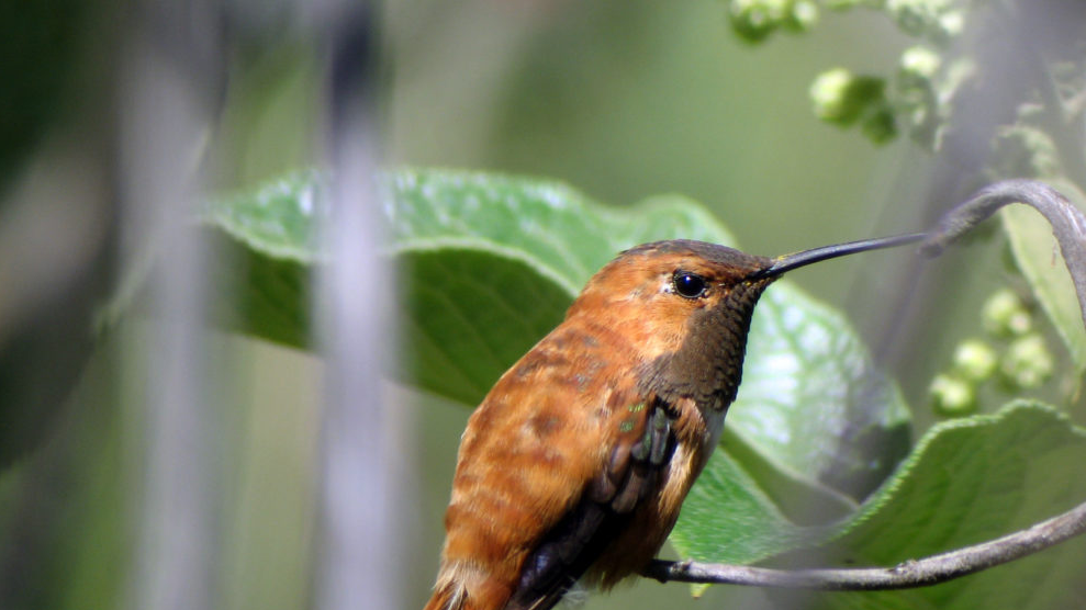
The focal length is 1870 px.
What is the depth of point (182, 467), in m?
0.18
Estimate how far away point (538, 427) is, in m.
0.21
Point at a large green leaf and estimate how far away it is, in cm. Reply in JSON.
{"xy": [527, 286], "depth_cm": 21.3}
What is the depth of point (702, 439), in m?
0.22
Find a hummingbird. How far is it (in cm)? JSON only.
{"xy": [586, 447], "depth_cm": 21.3}
